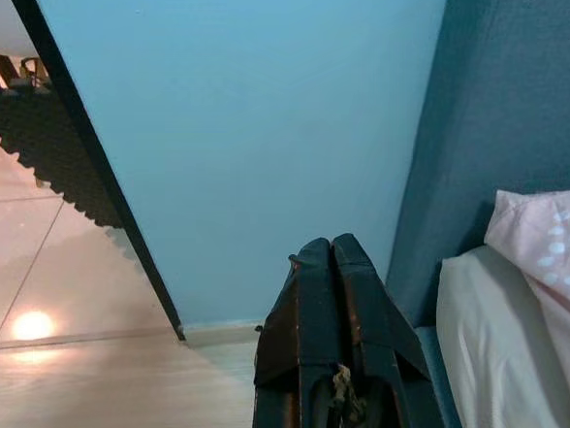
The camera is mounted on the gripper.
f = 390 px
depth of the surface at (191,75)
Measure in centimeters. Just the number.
44.3
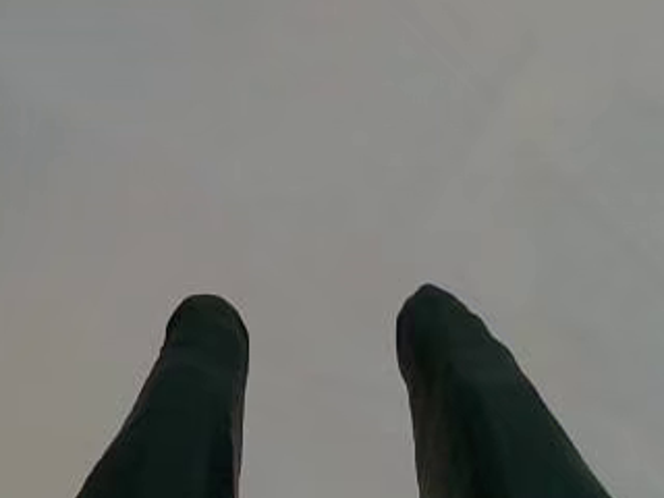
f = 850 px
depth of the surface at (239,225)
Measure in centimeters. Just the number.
50.6
